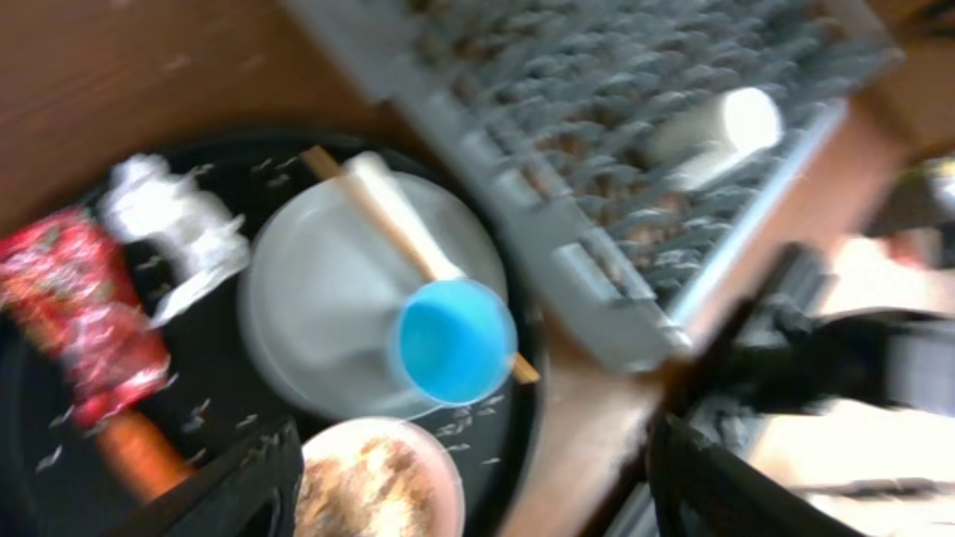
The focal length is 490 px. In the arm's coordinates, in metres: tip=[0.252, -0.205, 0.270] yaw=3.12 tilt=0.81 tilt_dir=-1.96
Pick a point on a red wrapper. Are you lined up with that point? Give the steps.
Red wrapper: at (67, 296)
Spot straight below the gripper: (345, 419)
Error right in the picture ≈ -0.170 m
Error up in the picture ≈ 0.070 m
Picture right, in the arm's axes = (cos(yaw), sin(yaw)) = (cos(3.12), sin(3.12)) = (-1.000, 0.022)
Picture up, in the arm's axes = (-sin(yaw), cos(yaw)) = (-0.022, -1.000)
Move = error right × picture right + error up × picture up = -0.170 × (-1.000, 0.022) + 0.070 × (-0.022, -1.000) = (0.168, -0.074) m
New position = tip + move = (0.252, -0.205) + (0.168, -0.074) = (0.420, -0.279) m
Length of the move = √(0.168² + (-0.074)²) = 0.184 m
Lined up (within 0.02 m)? 0.184 ≥ 0.02, so no
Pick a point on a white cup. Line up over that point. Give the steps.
White cup: at (731, 127)
Spot straight below the gripper: (345, 419)
Error right in the picture ≈ 0.287 m
Error up in the picture ≈ 0.233 m
Picture right, in the arm's axes = (cos(yaw), sin(yaw)) = (cos(3.12), sin(3.12)) = (-1.000, 0.022)
Picture up, in the arm's axes = (-sin(yaw), cos(yaw)) = (-0.022, -1.000)
Move = error right × picture right + error up × picture up = 0.287 × (-1.000, 0.022) + 0.233 × (-0.022, -1.000) = (-0.292, -0.227) m
New position = tip + move = (0.252, -0.205) + (-0.292, -0.227) = (-0.040, -0.432) m
Length of the move = √((-0.292)² + (-0.227)²) = 0.370 m
Lined up before moving (within 0.02 m)? 0.370 ≥ 0.02, so no
